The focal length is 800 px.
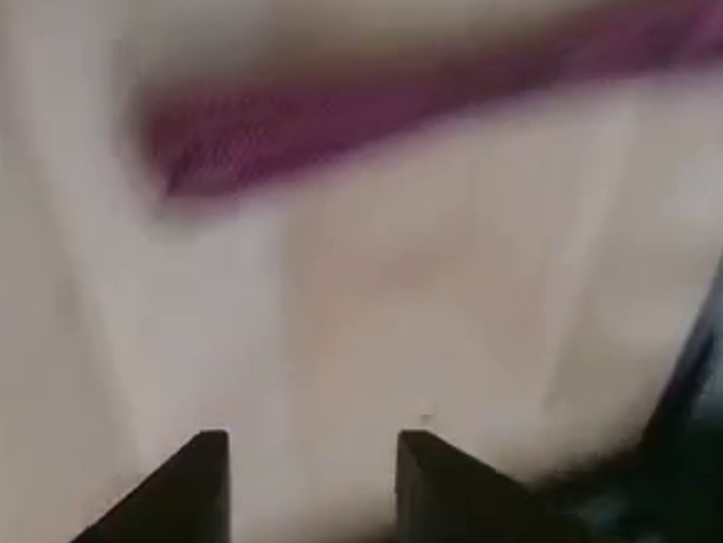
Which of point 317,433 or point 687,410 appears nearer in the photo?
point 317,433

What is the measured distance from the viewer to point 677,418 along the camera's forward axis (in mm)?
331

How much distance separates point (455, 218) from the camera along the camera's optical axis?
214 mm

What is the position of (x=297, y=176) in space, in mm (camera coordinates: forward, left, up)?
(180, 15, 21)

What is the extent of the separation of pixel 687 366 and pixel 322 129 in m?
0.214

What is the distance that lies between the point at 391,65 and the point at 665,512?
227 mm

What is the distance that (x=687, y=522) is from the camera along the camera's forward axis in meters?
0.315

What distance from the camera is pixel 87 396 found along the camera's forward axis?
0.642 ft

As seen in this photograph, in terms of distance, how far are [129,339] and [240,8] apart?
83 millimetres

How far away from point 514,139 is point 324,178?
50 mm

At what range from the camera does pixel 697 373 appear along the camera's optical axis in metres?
0.323

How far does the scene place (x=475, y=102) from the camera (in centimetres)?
18.7

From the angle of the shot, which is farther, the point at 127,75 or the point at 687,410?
the point at 687,410

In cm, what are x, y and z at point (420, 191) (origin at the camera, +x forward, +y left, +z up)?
(20.2, -1.4, 1.9)

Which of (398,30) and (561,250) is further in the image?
(561,250)

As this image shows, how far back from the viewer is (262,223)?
0.609ft

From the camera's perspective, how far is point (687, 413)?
0.330 m
